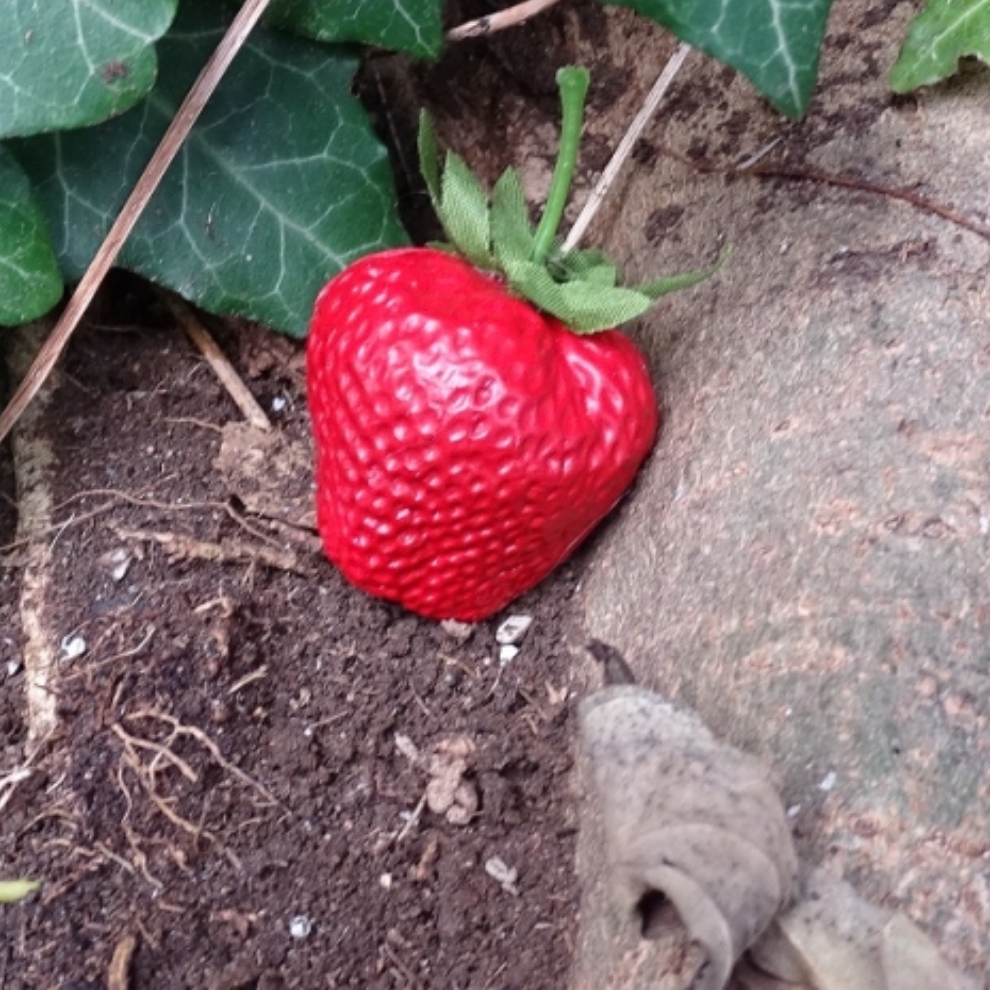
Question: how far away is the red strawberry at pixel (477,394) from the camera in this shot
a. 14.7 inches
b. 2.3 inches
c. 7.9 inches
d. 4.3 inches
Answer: c

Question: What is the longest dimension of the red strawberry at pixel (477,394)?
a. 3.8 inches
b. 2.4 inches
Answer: b

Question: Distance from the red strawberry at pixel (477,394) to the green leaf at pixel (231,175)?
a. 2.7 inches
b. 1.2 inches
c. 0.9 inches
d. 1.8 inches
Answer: d

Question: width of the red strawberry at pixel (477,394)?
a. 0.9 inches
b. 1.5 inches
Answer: b

